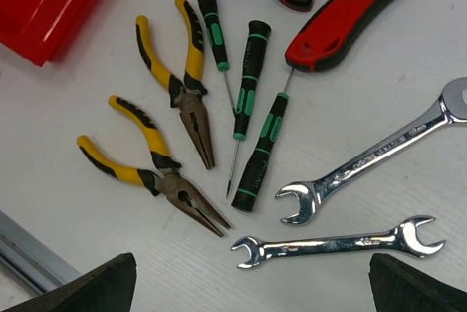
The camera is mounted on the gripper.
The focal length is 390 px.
Is my hand nearer to the red tray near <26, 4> or to the thin screwdriver near <256, 168>?
Answer:
closer: the thin screwdriver
